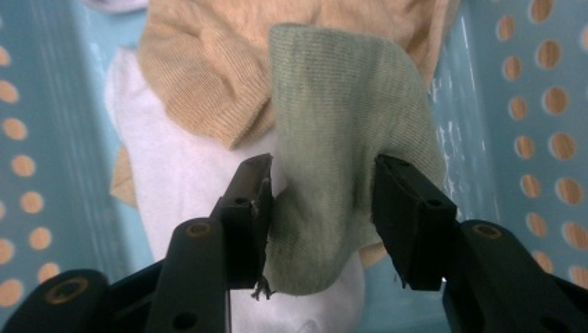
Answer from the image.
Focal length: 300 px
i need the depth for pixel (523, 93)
0.109 m
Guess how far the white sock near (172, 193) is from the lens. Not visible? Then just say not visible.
0.116 m
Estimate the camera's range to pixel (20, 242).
0.114 m
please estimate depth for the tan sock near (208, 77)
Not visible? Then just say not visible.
0.113 m
